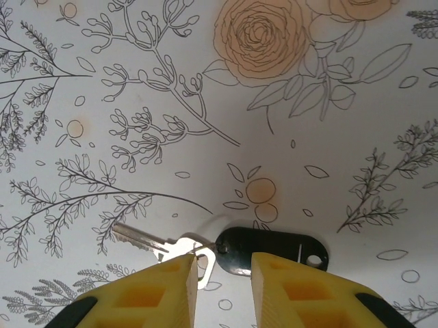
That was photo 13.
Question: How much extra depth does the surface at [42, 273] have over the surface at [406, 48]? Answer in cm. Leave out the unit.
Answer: 4.6

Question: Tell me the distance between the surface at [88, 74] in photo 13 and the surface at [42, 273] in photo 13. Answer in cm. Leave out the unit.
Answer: 10.9

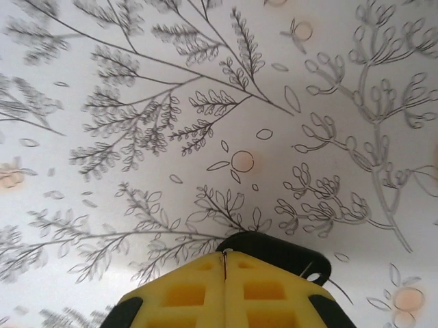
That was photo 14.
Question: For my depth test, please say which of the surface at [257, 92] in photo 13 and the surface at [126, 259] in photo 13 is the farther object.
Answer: surface at [126, 259] in photo 13

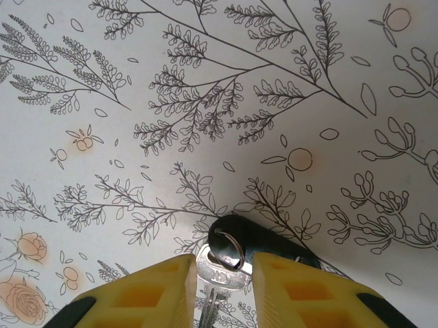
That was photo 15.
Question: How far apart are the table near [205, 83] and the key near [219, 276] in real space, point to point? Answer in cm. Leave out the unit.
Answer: 8.2

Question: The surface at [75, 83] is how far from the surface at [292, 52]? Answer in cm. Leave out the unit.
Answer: 9.2

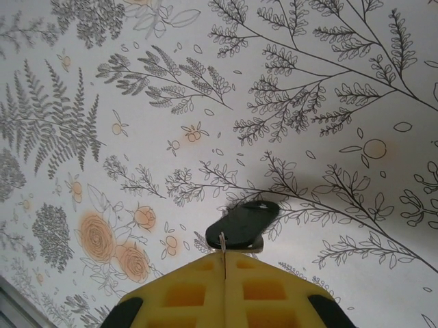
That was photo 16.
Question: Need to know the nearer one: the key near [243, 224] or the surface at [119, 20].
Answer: key near [243, 224]

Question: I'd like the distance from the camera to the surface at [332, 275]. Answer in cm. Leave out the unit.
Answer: 13.2

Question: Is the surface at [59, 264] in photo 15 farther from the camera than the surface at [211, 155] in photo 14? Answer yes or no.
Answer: yes

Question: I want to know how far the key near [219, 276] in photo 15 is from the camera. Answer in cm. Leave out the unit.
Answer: 11.7

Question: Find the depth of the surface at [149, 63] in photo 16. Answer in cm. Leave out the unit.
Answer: 17.0

